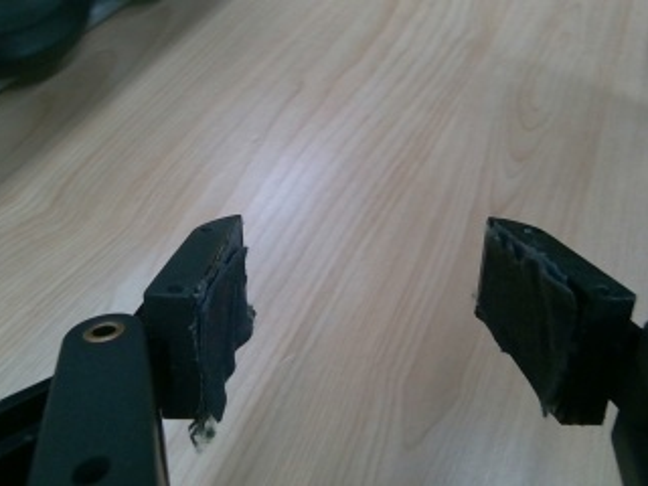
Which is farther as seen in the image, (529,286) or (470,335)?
(470,335)

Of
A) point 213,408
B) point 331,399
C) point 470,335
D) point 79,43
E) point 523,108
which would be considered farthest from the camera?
point 523,108

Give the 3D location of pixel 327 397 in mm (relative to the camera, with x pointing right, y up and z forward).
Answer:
(1, -61, 172)

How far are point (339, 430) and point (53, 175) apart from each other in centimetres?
16.4

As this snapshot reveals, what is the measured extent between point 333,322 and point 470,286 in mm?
71

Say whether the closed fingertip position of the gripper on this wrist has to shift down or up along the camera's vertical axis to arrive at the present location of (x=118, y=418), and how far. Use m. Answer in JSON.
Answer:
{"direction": "down", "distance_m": 0.019}

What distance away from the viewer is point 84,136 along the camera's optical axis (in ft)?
0.67

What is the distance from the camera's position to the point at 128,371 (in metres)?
0.06

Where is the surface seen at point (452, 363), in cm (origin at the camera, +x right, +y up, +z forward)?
(5.5, -5.2, 18.9)

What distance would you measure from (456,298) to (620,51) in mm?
275

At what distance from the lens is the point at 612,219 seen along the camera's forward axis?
0.25 metres

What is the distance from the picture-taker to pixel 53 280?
17.2cm

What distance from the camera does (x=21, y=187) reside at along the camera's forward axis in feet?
0.61

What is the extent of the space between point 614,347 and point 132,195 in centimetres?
18.7

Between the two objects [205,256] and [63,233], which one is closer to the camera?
[205,256]

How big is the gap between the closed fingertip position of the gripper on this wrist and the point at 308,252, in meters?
0.09

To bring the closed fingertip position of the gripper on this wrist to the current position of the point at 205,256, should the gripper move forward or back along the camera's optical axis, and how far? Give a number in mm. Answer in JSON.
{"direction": "back", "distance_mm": 28}

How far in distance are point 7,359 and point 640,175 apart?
344mm

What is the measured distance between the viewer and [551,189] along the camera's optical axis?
25.2cm

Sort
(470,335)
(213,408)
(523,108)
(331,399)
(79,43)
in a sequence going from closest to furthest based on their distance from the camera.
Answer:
(213,408), (331,399), (470,335), (79,43), (523,108)

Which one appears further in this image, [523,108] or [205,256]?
[523,108]

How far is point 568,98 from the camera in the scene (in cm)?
29.6

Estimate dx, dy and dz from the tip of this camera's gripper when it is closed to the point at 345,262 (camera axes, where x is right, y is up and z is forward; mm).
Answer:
(1, -7, 90)

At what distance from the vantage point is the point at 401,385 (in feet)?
0.59

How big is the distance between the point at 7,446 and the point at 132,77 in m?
0.21

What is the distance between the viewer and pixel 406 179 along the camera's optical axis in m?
0.23

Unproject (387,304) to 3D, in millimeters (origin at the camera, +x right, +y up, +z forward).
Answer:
(28, -28, 197)
